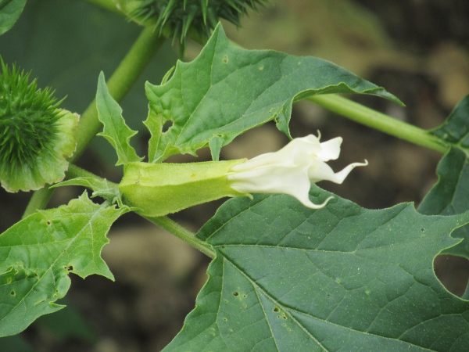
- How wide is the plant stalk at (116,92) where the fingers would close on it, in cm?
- 1.0 cm
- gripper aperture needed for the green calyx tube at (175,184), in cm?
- 1.4 cm
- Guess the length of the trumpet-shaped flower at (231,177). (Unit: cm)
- 7.2 cm
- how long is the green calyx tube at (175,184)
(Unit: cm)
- 3.8 cm
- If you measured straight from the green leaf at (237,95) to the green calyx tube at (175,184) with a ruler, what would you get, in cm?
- 4.0 cm
